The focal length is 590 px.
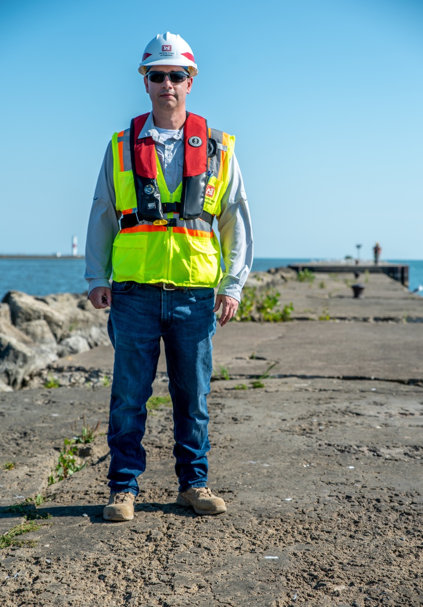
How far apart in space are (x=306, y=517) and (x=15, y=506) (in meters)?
1.32

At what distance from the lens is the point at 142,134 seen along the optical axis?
108 inches

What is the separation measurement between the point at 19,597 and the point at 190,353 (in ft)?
4.00

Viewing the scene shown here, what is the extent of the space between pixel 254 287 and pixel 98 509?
37.3 ft

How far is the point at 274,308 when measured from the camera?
442 inches

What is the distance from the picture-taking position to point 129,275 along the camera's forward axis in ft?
8.75

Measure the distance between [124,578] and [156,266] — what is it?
1284mm

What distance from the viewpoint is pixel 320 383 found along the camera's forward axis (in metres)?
5.25

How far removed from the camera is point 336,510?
2637mm

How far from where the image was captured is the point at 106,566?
84.9 inches

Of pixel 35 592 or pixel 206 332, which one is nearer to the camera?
pixel 35 592

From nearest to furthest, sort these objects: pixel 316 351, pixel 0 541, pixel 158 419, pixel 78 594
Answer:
1. pixel 78 594
2. pixel 0 541
3. pixel 158 419
4. pixel 316 351

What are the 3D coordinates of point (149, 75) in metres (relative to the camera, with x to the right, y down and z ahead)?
(-0.29, -1.06, 2.74)

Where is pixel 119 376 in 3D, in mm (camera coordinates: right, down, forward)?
(-431, 341, 2734)

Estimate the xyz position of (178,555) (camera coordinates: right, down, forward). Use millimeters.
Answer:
(-127, 963, 2246)

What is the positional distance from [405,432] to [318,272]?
31.7 metres

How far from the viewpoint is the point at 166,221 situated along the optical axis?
267cm

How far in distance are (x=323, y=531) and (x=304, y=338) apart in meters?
5.45

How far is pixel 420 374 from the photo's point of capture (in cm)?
550

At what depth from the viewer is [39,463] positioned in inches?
128

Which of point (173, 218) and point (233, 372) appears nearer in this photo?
point (173, 218)

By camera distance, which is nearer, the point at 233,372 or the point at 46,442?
the point at 46,442

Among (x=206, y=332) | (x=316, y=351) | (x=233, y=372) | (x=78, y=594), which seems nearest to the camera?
(x=78, y=594)
